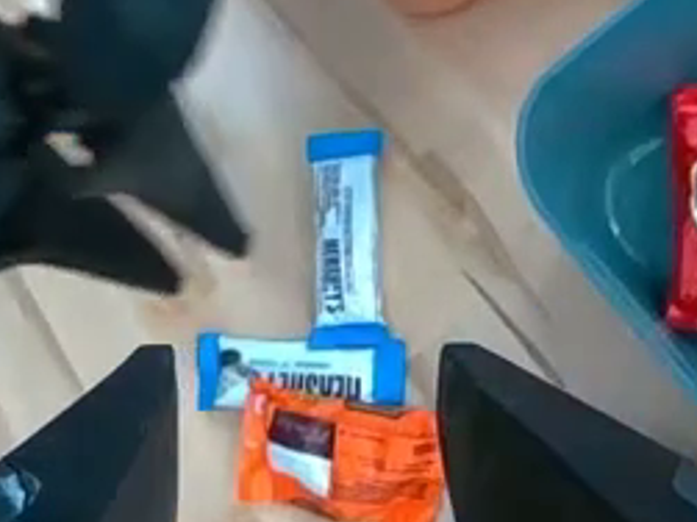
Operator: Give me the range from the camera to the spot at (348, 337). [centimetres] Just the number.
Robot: 37.3
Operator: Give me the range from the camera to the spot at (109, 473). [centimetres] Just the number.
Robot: 6.9
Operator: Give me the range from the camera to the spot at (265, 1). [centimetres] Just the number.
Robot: 42.6
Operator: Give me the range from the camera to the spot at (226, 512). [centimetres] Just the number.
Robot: 38.8
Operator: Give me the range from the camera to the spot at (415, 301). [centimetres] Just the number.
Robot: 37.6
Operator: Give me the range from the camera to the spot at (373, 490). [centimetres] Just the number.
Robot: 35.4
